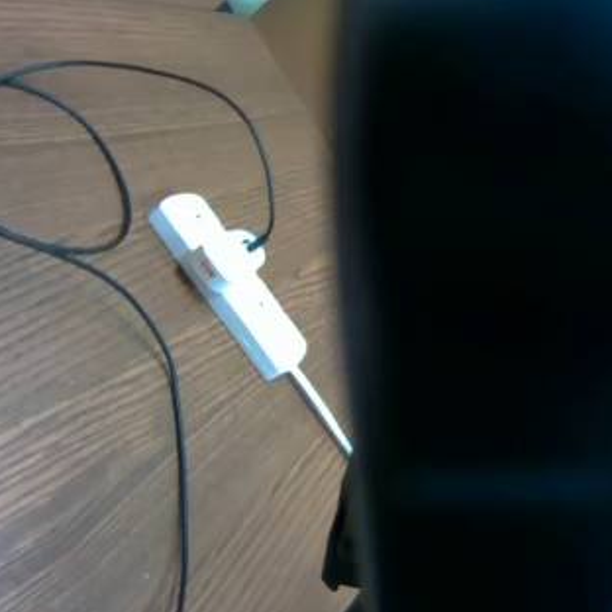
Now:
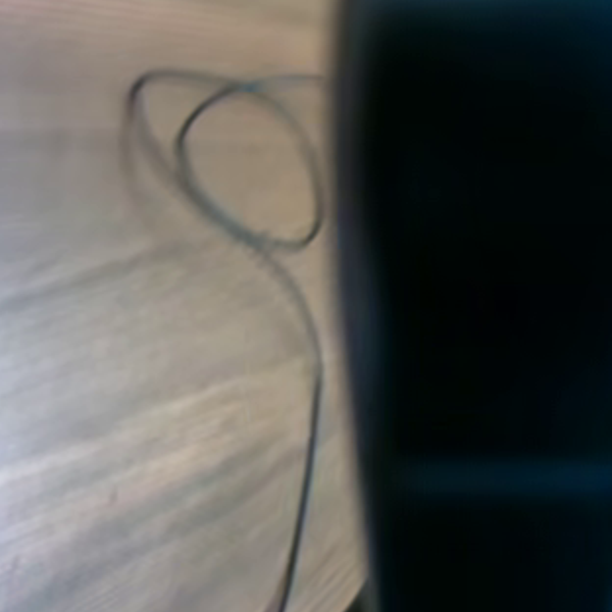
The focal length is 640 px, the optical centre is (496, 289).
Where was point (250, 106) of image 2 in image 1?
[11, 103]
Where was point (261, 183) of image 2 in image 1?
[46, 188]
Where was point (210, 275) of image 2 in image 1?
[0, 299]
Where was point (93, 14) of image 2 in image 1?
out of view
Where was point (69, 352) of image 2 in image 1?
out of view
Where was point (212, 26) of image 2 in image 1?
out of view
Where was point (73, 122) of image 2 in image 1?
out of view
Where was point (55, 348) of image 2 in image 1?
out of view
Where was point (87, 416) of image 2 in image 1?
out of view
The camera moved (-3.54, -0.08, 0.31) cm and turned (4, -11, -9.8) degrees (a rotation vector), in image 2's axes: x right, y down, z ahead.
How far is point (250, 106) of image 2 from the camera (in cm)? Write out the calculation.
Same point in image 1: (11, 103)
Lens distortion: too large to triangulate
Estimated depth ≈ 63.1 cm
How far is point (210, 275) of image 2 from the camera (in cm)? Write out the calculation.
Same point in image 1: (0, 299)
Lens distortion: too large to triangulate
Estimated depth ≈ 52.8 cm
